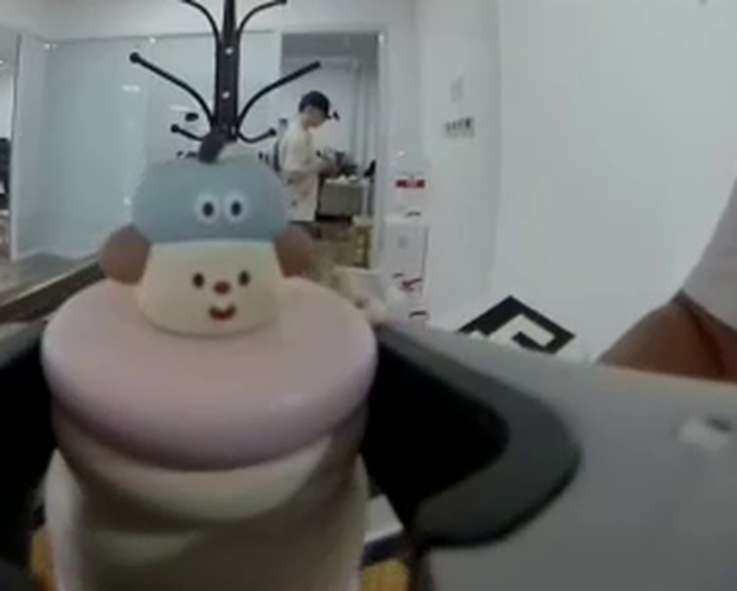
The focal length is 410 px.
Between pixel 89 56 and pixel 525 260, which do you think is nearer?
pixel 525 260

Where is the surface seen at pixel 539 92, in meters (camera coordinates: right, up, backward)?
(0.709, 0.713, -1.563)

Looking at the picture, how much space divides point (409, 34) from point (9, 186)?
3943 millimetres

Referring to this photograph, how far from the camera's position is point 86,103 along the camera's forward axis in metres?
2.998

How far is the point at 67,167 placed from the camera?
318.9cm

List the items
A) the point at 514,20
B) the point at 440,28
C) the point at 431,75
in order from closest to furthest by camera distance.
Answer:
the point at 514,20
the point at 440,28
the point at 431,75

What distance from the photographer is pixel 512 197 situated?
168.3 centimetres

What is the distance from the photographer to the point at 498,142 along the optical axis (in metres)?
1.646

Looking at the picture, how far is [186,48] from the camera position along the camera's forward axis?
114.26 inches

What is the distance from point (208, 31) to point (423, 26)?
1.794 m

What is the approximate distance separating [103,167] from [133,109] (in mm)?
656

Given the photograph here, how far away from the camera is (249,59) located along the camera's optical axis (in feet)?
9.892

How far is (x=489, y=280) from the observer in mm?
1784

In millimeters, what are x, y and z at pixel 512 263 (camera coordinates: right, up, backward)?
(563, 103, -1770)

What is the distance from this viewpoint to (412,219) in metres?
2.895

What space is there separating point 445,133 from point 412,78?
104.9cm

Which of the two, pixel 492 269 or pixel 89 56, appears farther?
pixel 89 56

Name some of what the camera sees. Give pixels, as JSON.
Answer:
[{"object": "drink container", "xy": [205, 531]}]
